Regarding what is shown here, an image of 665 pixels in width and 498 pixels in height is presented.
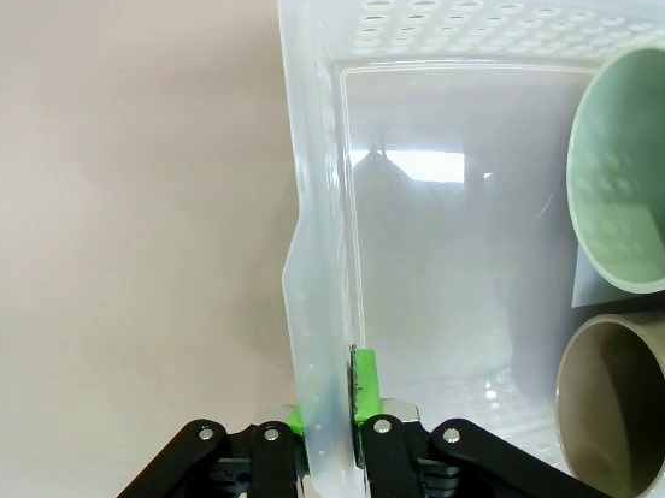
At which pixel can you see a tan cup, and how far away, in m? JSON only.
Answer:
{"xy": [629, 414], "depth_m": 0.174}

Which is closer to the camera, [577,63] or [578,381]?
[577,63]

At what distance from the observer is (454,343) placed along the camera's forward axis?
20.0cm

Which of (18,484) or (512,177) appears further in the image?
(18,484)

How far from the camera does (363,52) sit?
152mm

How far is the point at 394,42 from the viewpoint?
0.143 meters

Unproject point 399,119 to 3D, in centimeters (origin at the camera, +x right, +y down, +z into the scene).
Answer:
(2.7, -5.2, 17.0)

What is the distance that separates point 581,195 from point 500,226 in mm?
40

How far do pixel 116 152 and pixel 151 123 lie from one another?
0.073 feet

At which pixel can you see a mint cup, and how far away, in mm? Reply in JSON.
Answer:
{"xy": [642, 179], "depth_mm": 163}

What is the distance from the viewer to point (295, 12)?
0.304 ft

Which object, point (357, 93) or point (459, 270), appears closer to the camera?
point (357, 93)

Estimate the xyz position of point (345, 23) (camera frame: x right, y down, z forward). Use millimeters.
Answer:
(4, -67, 117)

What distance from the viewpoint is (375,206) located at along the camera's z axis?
7.17 inches

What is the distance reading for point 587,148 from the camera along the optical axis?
162 mm

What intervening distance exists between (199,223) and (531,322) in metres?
0.165

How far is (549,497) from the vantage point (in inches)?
2.99

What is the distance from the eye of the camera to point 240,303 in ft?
0.655

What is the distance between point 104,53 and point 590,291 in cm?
26.0
